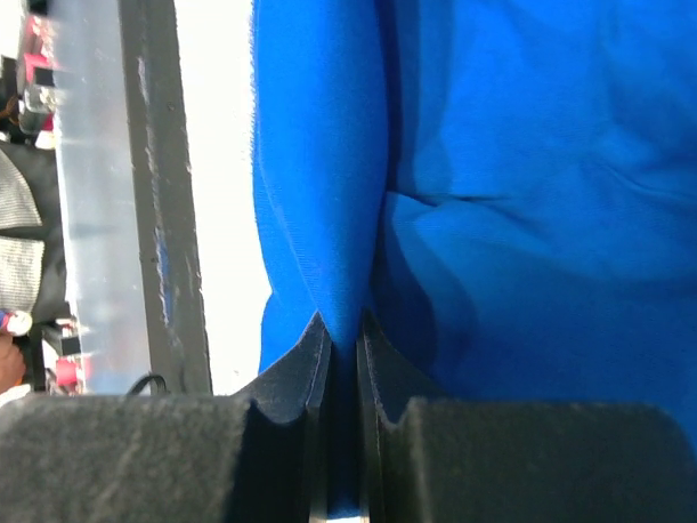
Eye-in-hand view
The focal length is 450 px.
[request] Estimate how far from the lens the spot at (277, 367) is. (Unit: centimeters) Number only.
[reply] 9.5
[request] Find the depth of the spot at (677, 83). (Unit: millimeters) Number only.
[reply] 87
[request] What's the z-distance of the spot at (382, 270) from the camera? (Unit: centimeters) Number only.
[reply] 14.4
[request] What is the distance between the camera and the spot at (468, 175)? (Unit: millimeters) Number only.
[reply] 126
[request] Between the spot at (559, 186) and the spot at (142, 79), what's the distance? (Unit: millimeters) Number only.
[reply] 345
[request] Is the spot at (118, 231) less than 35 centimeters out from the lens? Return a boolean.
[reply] False
